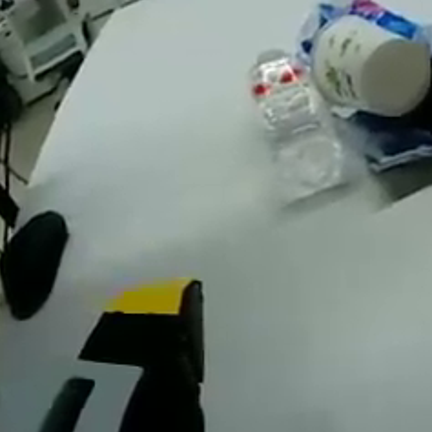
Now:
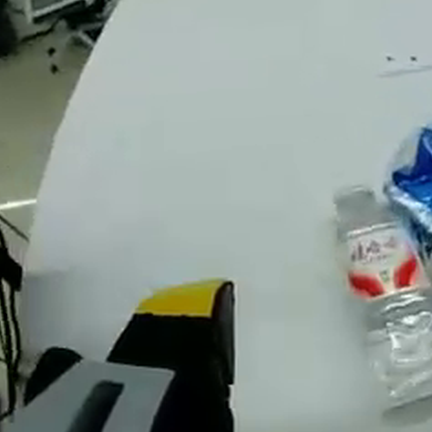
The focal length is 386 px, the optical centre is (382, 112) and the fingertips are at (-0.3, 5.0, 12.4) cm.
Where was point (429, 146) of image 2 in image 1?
[326, 15]
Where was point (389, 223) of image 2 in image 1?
[285, 57]
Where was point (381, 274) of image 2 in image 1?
[271, 79]
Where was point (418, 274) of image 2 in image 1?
[301, 77]
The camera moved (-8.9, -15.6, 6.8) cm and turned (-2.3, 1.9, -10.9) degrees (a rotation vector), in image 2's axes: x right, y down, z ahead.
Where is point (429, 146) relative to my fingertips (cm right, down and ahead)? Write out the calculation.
Same point in image 1: (326, 15)
Lens distortion: small
Corrected for the turn = (326, 15) rotated by (2.3, -1.9, 10.9) degrees = (333, -12)
Disparity in y = -12 - 146 = -158 px
Pixels from centre = -12 - 112 = -124 px
Depth = (focal length * move down - pixels from centre * move ahead) / disparity = (386 * (-15.6) - (-124) * 6.8) / (-158) = (-6021.6 - (-843.2)) / (-158) = -5178.4 / (-158) = 32.8 cm
Right of the camera = (x - centre x) * depth / focal length = (429 - 382) * 32.8 / 386 = 4.0 cm
Down from the camera = (y - centre y) * depth / focal length = (146 - 112) * 32.8 / 386 = 2.9 cm
From the fingertips = (right, down, depth) - fingertips = (4.0, 2.9, 32.8) - (-0.3, 5.0, 12.4) = (4.3, -2.1, 20.4) cm
Between the fingers? no
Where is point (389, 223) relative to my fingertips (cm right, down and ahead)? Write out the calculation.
Same point in image 1: (285, 57)
Lens distortion: small
Corrected for the turn = (285, 57) rotated by (2.3, -1.9, 10.9) degrees = (284, 22)
Disparity in y = 22 - 223 = -201 px
Pixels from centre = 22 - 112 = -90 px
Depth = (focal length * move down - pixels from centre * move ahead) / disparity = (386 * (-15.6) - (-90) * 6.8) / (-201) = (-6021.6 - (-612)) / (-201) = -5409.6 / (-201) = 26.9 cm
Right of the camera ~ 0.5 cm
Down from the camera ~ 8.0 cm
From the fingertips = (right, down, depth) - fingertips = (0.5, 8.0, 26.9) - (-0.3, 5.0, 12.4) = (0.8, 3.0, 14.5) cm
Between the fingers? no
